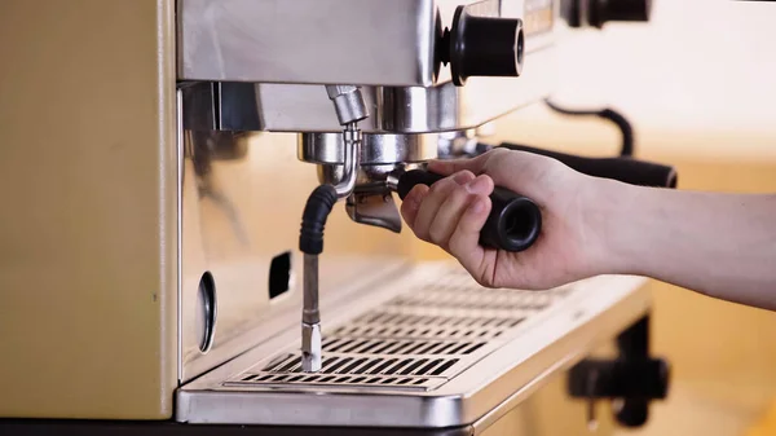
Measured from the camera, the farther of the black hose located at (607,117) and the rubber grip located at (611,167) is the black hose.
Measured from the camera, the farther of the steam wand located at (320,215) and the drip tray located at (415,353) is the drip tray.
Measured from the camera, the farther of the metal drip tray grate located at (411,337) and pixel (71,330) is the metal drip tray grate located at (411,337).
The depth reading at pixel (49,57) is 150 cm.
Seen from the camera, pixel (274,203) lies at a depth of 173 cm.
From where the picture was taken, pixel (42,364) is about 153 cm away.
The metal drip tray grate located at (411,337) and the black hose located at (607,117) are 32 cm apart.
